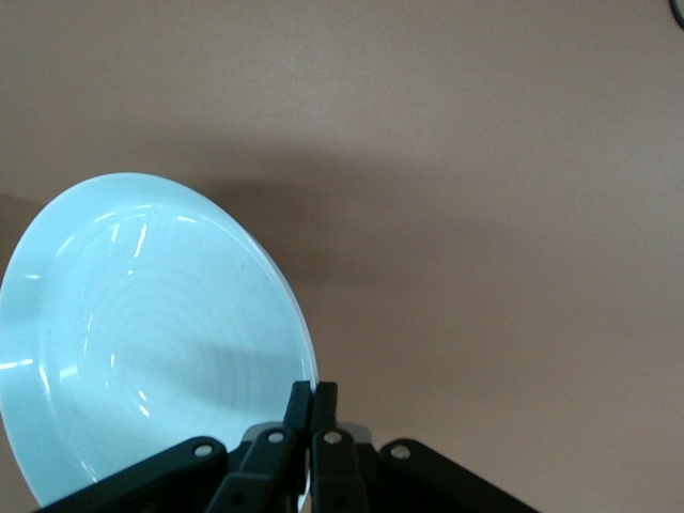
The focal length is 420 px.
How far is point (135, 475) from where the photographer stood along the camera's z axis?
10.1 centimetres

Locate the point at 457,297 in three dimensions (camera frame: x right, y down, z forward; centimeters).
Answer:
(11.6, 4.1, 42.5)

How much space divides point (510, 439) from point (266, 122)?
1.471ft

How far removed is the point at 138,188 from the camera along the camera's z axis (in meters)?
0.16

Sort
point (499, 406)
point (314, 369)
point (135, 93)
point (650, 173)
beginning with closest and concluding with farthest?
point (314, 369), point (135, 93), point (650, 173), point (499, 406)

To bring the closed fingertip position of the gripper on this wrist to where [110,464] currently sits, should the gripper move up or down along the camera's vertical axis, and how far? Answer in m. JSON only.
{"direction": "down", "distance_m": 0.032}

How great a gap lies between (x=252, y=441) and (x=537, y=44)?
38.6cm

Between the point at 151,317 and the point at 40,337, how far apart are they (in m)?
0.05

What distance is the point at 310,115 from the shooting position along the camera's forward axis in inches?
14.18

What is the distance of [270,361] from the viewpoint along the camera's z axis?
0.543ft

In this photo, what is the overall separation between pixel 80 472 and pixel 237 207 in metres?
0.25

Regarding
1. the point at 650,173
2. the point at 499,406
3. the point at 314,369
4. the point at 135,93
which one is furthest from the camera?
the point at 499,406

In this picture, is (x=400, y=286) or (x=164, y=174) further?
(x=400, y=286)

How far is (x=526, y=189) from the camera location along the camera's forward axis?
39.4 centimetres

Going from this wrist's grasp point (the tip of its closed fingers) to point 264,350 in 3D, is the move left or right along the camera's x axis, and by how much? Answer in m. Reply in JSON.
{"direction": "left", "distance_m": 0.021}

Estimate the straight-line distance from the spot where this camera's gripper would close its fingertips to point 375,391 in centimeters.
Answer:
30.8

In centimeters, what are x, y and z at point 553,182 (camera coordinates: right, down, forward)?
(20.0, -7.3, 39.4)

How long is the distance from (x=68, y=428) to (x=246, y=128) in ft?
0.86

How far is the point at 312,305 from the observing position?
1.367 ft

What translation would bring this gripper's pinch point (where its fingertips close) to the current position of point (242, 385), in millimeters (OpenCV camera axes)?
(-31, -7, 6)

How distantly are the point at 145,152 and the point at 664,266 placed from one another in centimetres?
52.6

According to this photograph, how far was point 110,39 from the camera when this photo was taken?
13.01 inches

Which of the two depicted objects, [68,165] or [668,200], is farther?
[668,200]

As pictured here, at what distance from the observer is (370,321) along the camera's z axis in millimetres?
427

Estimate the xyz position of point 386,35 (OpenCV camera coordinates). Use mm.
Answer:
(35, -186, 344)

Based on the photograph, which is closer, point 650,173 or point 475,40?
point 475,40

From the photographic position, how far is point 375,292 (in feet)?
1.37
